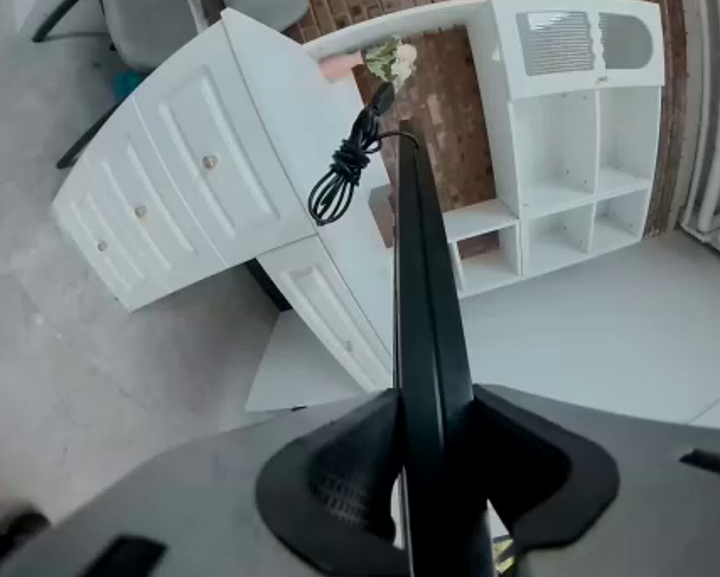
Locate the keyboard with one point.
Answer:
(420,291)

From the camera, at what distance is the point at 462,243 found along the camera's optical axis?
3.803ft

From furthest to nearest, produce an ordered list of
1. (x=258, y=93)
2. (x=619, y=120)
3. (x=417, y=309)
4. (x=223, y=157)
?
1. (x=619, y=120)
2. (x=223, y=157)
3. (x=258, y=93)
4. (x=417, y=309)

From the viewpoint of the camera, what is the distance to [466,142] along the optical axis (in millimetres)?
893

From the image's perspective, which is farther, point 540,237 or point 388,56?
point 540,237

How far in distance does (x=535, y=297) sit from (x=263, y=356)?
1427 millimetres

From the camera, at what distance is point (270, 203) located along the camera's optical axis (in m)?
0.454

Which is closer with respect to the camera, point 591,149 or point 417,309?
point 417,309

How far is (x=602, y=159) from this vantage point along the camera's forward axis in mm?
733

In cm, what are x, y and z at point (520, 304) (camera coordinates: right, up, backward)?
(82.5, -9.9, -116.2)

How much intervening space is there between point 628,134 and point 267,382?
193.2cm

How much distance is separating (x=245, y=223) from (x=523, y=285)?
4.418 ft

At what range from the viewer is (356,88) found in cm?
76.2

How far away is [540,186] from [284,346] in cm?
139.0

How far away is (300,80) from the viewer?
0.497 m

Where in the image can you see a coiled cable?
(341, 176)

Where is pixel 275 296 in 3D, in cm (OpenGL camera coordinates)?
(-46.4, -4.4, -143.5)

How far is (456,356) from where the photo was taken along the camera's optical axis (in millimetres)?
102

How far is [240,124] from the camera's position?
14.26 inches
